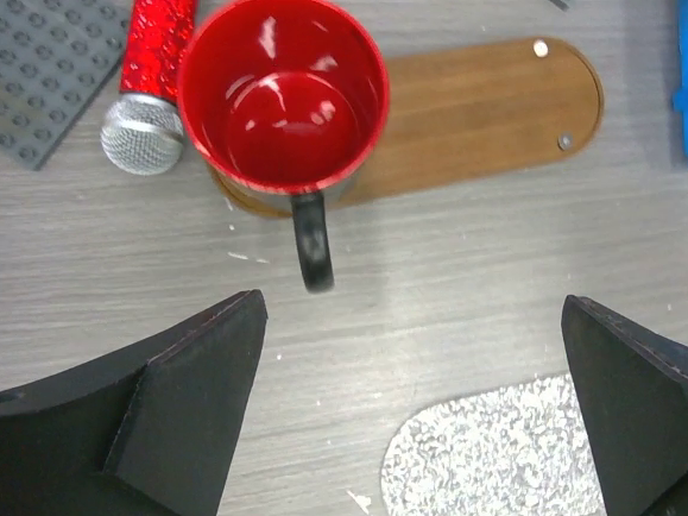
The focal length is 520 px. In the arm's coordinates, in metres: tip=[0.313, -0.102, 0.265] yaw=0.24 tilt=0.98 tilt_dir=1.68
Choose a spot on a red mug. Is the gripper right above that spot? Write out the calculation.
Red mug: at (282, 69)
Going straight down, the gripper lands at: (350, 292)
Offset right in the image ≈ -0.051 m
Offset up in the image ≈ 0.145 m
Image right, in the arm's axes = (cos(yaw), sin(yaw)) = (cos(0.24), sin(0.24)) = (0.971, 0.238)
Image up, in the arm's axes = (-sin(yaw), cos(yaw)) = (-0.238, 0.971)
Move = offset right · image right + offset up · image up = -0.051 · (0.971, 0.238) + 0.145 · (-0.238, 0.971) = (-0.084, 0.129) m
New position = tip + move = (0.313, -0.102) + (-0.084, 0.129) = (0.229, 0.027) m
Distance to move = √((-0.084)² + 0.129²) = 0.154 m
Lined up (within 0.02 m)? 0.154 ≥ 0.02, so no
